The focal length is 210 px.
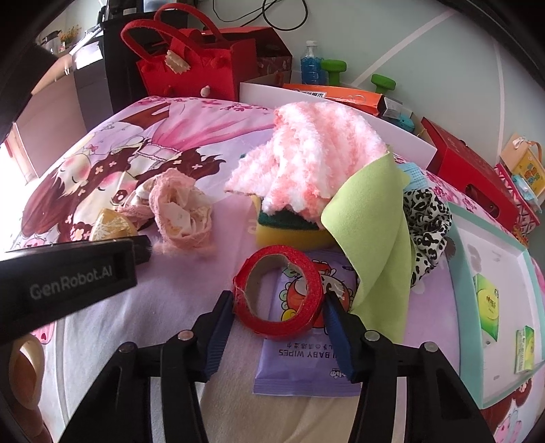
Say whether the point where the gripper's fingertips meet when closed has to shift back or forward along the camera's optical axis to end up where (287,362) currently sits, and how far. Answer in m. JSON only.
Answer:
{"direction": "back", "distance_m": 0.028}

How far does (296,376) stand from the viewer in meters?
0.096

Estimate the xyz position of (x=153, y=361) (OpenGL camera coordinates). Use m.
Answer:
(-0.049, -0.048, -0.062)

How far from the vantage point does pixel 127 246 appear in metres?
0.062

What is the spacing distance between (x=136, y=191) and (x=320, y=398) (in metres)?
0.183

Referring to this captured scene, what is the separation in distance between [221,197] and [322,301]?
12.3 centimetres

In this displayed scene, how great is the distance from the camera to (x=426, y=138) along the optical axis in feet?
1.074

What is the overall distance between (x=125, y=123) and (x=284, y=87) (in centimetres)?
33.8

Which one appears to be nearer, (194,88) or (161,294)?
(161,294)

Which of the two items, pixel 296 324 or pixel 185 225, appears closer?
pixel 296 324

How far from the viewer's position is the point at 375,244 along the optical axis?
95 millimetres

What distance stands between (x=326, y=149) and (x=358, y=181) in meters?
0.029

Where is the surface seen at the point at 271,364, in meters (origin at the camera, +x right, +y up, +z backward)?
(-0.002, -0.068, -0.101)

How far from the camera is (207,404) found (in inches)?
3.40

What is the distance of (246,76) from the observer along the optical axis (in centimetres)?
34.1

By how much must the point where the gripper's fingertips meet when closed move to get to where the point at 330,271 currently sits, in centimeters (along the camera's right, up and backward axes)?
(3.4, 1.7, -0.4)

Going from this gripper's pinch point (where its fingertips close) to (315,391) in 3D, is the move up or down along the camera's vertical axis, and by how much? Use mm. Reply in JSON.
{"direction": "down", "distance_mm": 46}

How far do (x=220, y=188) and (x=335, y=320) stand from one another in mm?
147

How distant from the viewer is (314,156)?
0.359ft

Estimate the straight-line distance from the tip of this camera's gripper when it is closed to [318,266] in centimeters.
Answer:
3.4

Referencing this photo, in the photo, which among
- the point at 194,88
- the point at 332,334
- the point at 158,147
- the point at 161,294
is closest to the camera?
the point at 332,334

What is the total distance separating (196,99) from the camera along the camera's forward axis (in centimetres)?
33.5

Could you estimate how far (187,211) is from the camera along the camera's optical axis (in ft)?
0.431

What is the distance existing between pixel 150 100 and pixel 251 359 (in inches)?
19.43

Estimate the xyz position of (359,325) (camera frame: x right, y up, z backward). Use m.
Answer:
(0.037, -0.038, -0.082)

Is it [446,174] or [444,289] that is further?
[446,174]

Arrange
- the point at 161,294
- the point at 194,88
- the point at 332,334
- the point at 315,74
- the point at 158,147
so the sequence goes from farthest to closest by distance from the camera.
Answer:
the point at 315,74
the point at 194,88
the point at 158,147
the point at 161,294
the point at 332,334
